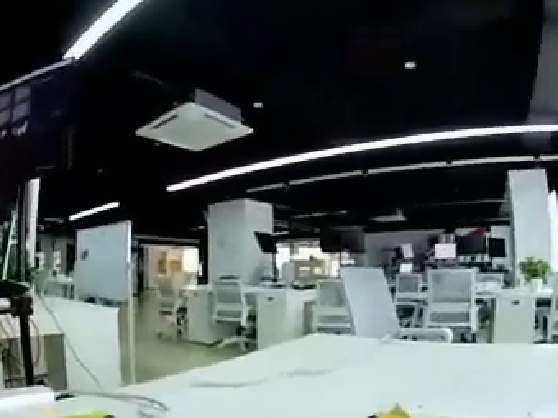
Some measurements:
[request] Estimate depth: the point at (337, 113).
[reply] Depth: 376 centimetres.
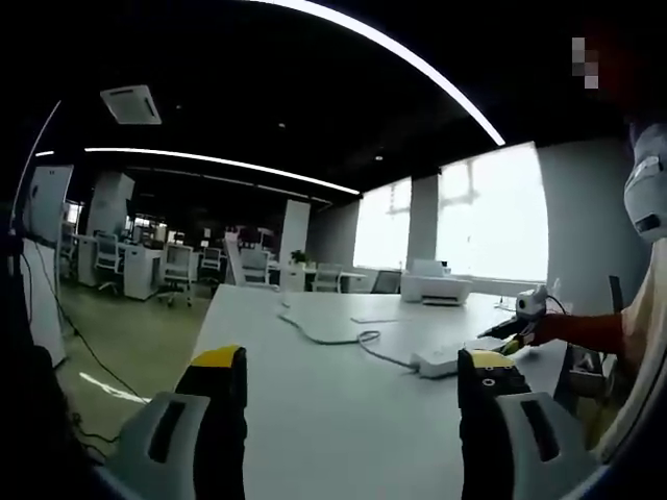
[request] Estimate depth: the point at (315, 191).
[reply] Depth: 549 centimetres.
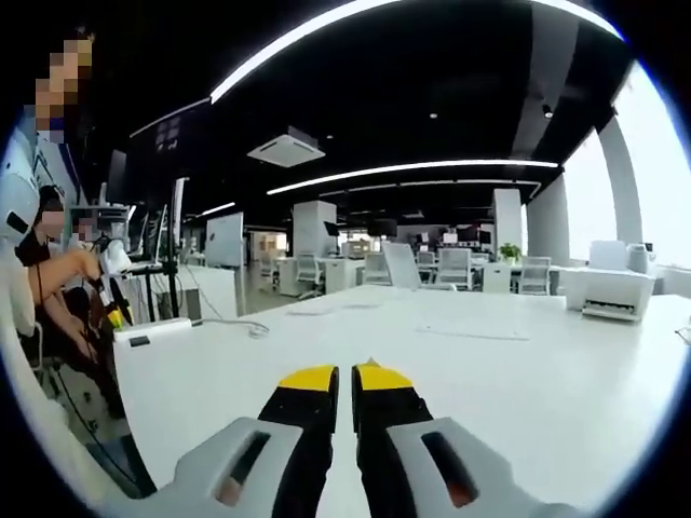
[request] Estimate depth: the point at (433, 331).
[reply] Depth: 51 centimetres.
